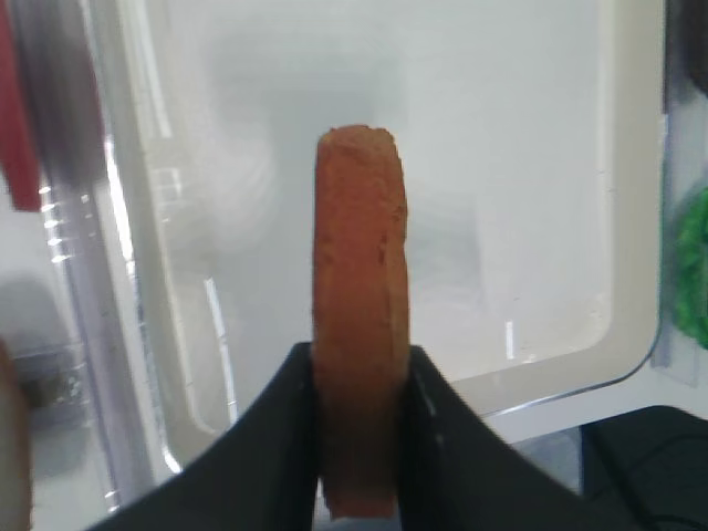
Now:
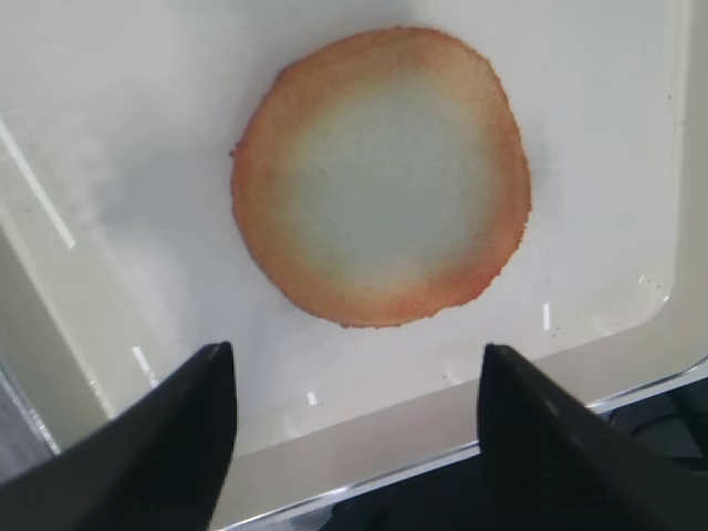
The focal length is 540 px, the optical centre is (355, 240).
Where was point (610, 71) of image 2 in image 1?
[557, 150]
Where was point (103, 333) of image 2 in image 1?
[200, 298]
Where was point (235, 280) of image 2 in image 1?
[297, 269]
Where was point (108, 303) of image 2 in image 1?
[209, 275]
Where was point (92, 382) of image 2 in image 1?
[183, 338]
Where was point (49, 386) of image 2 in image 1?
[159, 330]
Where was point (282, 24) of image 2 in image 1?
[352, 98]
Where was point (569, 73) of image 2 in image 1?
[530, 148]
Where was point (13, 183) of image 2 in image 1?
[168, 179]
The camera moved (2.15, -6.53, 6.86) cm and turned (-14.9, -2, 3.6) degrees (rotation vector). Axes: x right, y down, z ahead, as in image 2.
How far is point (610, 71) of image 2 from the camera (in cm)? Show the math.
Match in image 1: (557, 150)
Lens distortion: small
Without the rotation = (557, 150) rotated by (14.9, 2, -3.6) degrees = (586, -22)
Shift in y = -22 - 71 = -93 px
Pixels from centre = -22 - 240 = -262 px
Depth = (focal length * move down - pixels from centre * move ahead) / shift = (540 * (-6.53) - (-262) * 6.86) / (-93) = (-3526.2 - (-1797.32)) / (-93) = -1728.88 / (-93) = 18.6 cm
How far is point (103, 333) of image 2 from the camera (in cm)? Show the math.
Match in image 1: (200, 298)
Lens distortion: small
Without the rotation = (200, 298) rotated by (14.9, 2, -3.6) degrees = (219, 166)
Shift in y = 166 - 333 = -167 px
Pixels from centre = 166 - 240 = -74 px
Depth = (focal length * move down - pixels from centre * move ahead) / shift = (540 * (-6.53) - (-74) * 6.86) / (-167) = (-3526.2 - (-507.64)) / (-167) = -3018.56 / (-167) = 18.1 cm
